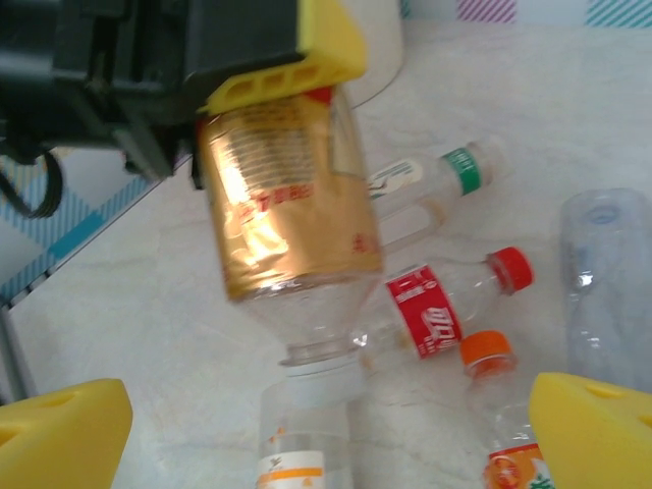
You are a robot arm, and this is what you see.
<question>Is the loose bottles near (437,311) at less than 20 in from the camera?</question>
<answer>Yes</answer>
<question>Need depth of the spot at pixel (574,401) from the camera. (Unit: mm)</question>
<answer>Around 77 mm</answer>
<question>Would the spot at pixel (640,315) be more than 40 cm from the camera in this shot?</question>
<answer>No</answer>
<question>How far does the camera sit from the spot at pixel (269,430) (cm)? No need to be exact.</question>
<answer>Around 24 cm</answer>
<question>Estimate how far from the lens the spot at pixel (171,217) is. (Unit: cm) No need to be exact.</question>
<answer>Around 51 cm</answer>
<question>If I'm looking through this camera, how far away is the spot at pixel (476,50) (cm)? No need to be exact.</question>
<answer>Around 51 cm</answer>
